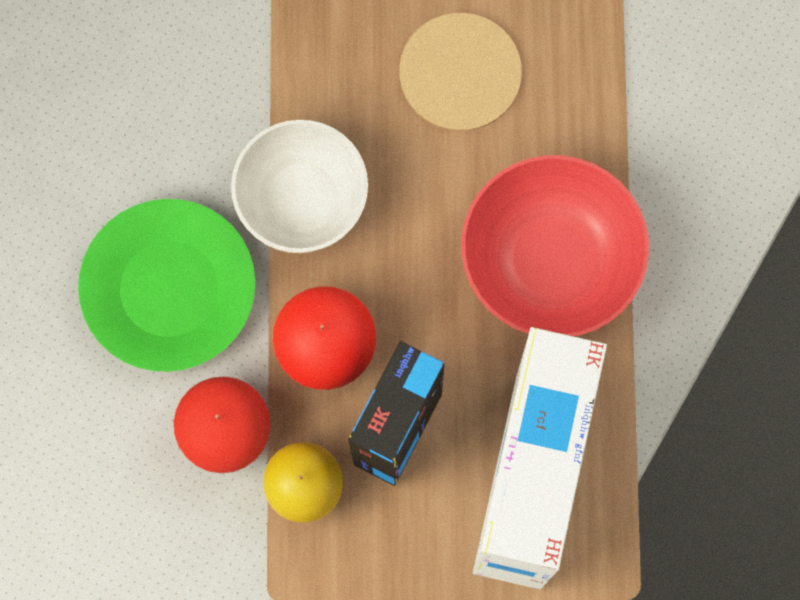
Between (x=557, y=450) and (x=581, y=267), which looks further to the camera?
(x=581, y=267)

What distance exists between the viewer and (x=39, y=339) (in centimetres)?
167.0

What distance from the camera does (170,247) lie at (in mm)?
1681

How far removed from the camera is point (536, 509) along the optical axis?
142.4 centimetres

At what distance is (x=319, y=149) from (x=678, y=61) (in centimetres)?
31.1

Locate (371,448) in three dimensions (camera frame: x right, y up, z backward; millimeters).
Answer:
(-21, -108, -1495)

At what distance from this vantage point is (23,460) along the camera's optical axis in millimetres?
1650

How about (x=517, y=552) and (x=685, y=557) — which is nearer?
(x=517, y=552)

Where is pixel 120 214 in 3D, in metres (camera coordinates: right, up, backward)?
(-0.228, 0.070, -1.671)

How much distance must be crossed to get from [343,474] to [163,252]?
0.773ft

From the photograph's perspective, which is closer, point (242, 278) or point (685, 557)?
point (242, 278)

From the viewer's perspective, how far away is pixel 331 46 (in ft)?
5.635

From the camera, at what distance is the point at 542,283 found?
167.1cm

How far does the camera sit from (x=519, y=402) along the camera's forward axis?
1439mm

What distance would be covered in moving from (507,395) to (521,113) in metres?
0.238

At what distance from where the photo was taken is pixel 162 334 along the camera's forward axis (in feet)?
5.468

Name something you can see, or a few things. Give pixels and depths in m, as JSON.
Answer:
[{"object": "box", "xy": [397, 413], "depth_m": 1.500}]

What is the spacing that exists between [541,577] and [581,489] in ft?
0.473
